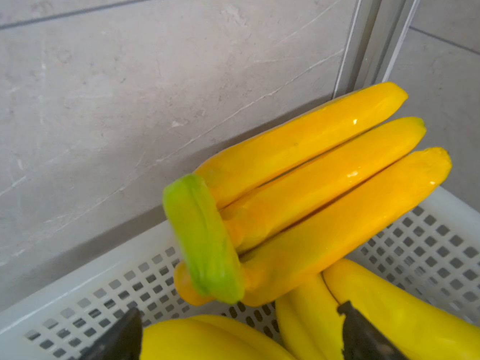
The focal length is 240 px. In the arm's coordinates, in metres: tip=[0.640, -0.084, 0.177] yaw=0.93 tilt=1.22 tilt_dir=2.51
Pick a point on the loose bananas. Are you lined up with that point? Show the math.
Loose bananas: at (212, 353)
Where the gripper would land if lowered straight down: (250, 355)
Offset right in the picture ≈ -0.023 m
Offset up in the picture ≈ 0.001 m
Picture right, in the arm's axes = (cos(yaw), sin(yaw)) = (cos(0.93), sin(0.93)) = (0.598, 0.802)
Picture up, in the arm's axes = (-sin(yaw), cos(yaw)) = (-0.802, 0.598)
Move = offset right × picture right + offset up × picture up = -0.023 × (0.598, 0.802) + 0.001 × (-0.802, 0.598) = (-0.015, -0.018) m
Goal = tip + move = (0.640, -0.084) + (-0.015, -0.018) = (0.625, -0.102) m
Length of the move = √((-0.015)² + (-0.018)²) = 0.023 m
Lined up (within 0.02 m)? 0.023 ≥ 0.02, so no
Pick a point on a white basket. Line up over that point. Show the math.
White basket: at (475, 241)
Where the gripper would land if lowered straight down: (250, 355)
Offset right in the picture ≈ 0.167 m
Offset up in the picture ≈ 0.066 m
Picture right, in the arm's axes = (cos(yaw), sin(yaw)) = (cos(0.93), sin(0.93)) = (0.598, 0.802)
Picture up, in the arm's axes = (-sin(yaw), cos(yaw)) = (-0.802, 0.598)
Move = offset right × picture right + offset up × picture up = 0.167 × (0.598, 0.802) + 0.066 × (-0.802, 0.598) = (0.047, 0.173) m
Goal = tip + move = (0.640, -0.084) + (0.047, 0.173) = (0.687, 0.089) m
Length of the move = √(0.047² + 0.173²) = 0.179 m
Lined up before moving (within 0.02 m)? 0.179 ≥ 0.02, so no
